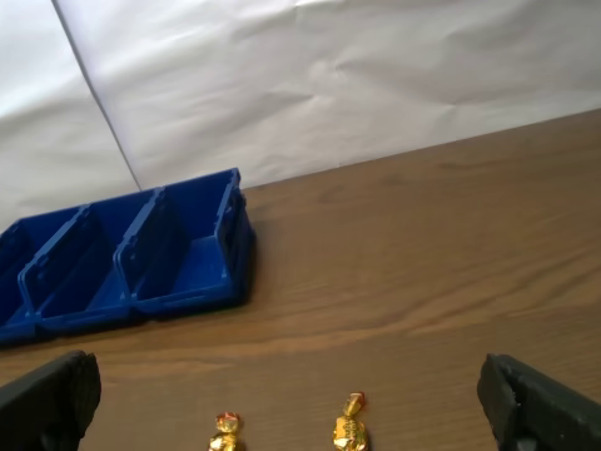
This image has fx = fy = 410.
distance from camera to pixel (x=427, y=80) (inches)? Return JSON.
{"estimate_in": 21.7}
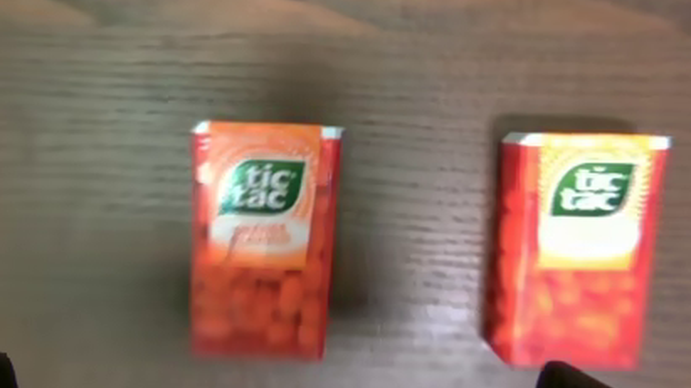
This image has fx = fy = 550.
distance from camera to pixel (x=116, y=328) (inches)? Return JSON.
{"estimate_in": 5.8}
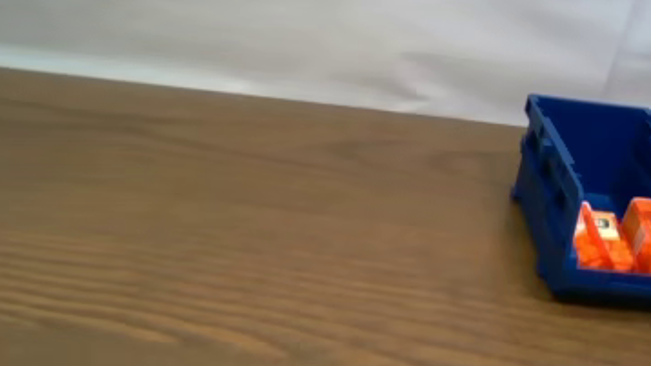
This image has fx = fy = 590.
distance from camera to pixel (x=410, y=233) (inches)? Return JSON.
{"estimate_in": 16.8}
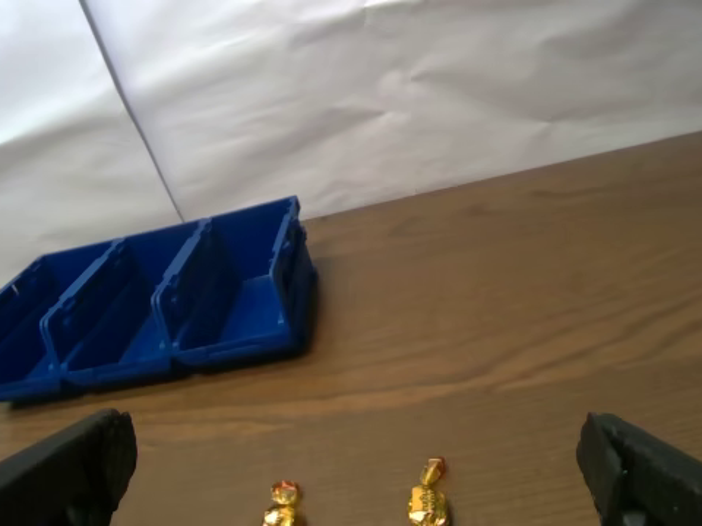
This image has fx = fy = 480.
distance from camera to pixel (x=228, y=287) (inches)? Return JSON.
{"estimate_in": 19.1}
